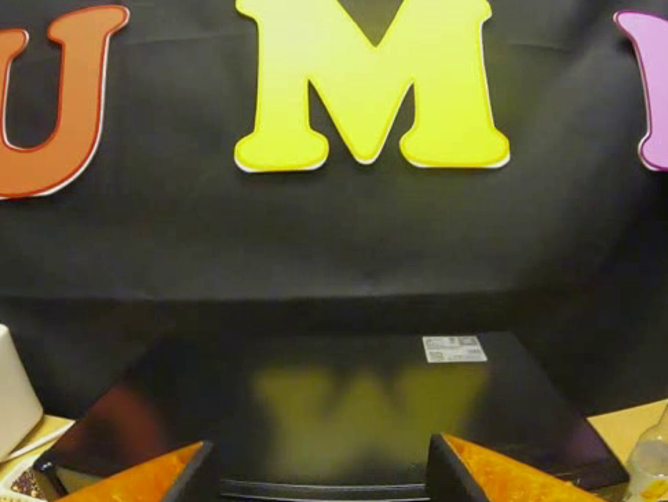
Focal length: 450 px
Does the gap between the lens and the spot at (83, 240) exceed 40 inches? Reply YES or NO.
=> NO
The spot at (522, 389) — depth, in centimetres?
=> ~25 centimetres
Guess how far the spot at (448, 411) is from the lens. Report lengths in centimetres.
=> ~23 centimetres
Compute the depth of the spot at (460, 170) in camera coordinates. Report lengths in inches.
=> ~20 inches
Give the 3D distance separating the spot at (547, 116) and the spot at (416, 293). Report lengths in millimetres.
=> ~306 millimetres
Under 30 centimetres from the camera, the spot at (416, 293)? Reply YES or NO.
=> NO
